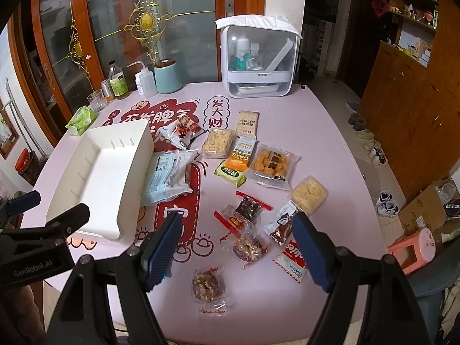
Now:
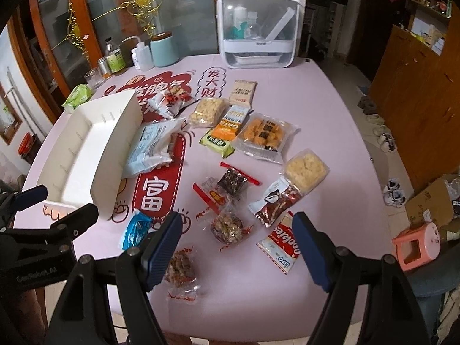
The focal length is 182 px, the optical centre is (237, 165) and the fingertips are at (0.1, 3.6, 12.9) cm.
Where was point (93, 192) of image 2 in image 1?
[120, 221]
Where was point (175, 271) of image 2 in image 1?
[205, 289]
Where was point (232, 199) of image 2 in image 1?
[249, 223]
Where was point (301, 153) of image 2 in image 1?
[305, 180]
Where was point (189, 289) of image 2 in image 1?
[218, 303]
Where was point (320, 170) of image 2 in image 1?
[321, 193]
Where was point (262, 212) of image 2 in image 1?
[275, 233]
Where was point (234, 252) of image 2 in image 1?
[255, 268]
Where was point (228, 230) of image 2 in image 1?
[250, 250]
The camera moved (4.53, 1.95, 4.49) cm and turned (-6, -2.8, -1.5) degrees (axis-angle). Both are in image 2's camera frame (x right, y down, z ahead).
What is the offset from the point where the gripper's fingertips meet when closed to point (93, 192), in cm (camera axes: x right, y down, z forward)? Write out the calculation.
Match in image 1: (120, 221)
Lens distortion: too large to triangulate
Depth by eye ≈ 22.9 cm
Right of the camera ≈ -23.8 cm
Down from the camera ≈ 4.4 cm
From the fingertips = (right, down, depth) − fingertips = (-23.8, 4.4, 22.9) − (0.1, 3.6, 12.9) = (-23.9, 0.8, 10.0) cm
If I closed now, would that point be between the fingertips? no
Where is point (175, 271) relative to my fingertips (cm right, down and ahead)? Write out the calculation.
Match in image 1: (205, 289)
Lens distortion: too large to triangulate
Depth by eye ≈ 21.5 cm
Right of the camera ≈ -8.8 cm
Down from the camera ≈ 15.1 cm
From the fingertips = (right, down, depth) − fingertips = (-8.8, 15.1, 21.5) − (0.1, 3.6, 12.9) = (-8.9, 11.5, 8.6) cm
If I closed now, would that point be between the fingertips? no
